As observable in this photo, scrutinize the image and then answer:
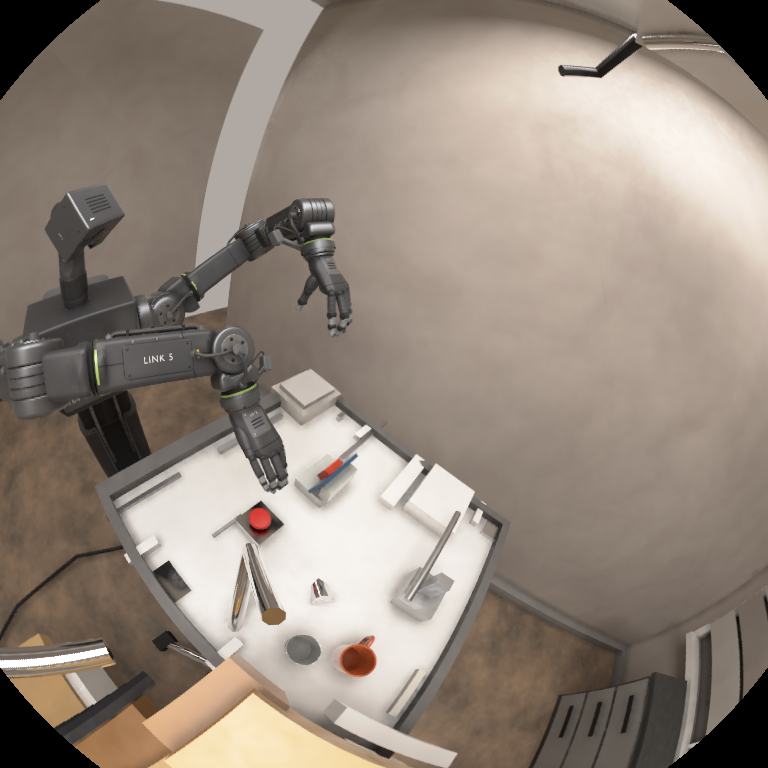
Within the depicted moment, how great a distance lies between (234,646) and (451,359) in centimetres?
122.5

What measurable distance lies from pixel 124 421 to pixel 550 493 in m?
1.761

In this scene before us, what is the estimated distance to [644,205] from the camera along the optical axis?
22.24 inches

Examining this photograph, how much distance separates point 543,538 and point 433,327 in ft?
4.155

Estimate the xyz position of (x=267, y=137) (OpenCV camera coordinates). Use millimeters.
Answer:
(-743, -1571, 1249)

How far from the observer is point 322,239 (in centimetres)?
45.4

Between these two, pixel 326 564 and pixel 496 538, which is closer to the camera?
pixel 326 564

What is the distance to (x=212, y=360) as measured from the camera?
1.095ft

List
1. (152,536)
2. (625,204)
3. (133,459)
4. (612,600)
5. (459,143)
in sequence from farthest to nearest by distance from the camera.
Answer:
1. (612,600)
2. (459,143)
3. (133,459)
4. (625,204)
5. (152,536)

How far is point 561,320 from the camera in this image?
90.7 centimetres

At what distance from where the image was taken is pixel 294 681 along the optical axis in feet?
1.156

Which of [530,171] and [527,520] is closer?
[530,171]

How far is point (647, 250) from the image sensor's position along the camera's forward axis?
0.626 meters

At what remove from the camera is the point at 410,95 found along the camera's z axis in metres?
0.808

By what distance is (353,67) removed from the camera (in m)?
0.828

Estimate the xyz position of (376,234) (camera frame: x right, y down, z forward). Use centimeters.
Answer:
(-3.4, -67.2, 117.4)

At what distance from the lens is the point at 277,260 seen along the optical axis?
5.078ft

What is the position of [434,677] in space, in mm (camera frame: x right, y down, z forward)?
(118, 688, 415)

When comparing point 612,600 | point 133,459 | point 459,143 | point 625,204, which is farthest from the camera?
point 612,600

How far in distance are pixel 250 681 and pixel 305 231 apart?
0.682 meters

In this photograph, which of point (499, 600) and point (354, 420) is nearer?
point (354, 420)

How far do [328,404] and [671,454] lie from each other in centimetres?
147.4

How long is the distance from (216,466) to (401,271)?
3.378 feet
